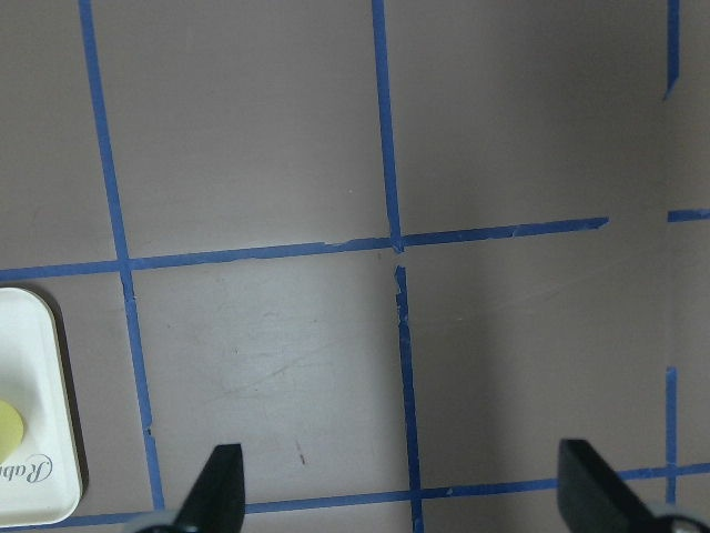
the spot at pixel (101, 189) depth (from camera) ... 44cm.
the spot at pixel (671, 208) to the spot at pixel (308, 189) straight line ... 32cm.
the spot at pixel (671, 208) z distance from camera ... 45cm.
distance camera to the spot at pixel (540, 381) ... 47cm.
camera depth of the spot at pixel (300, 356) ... 47cm.
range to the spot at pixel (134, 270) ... 45cm.
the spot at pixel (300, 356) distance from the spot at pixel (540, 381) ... 22cm.
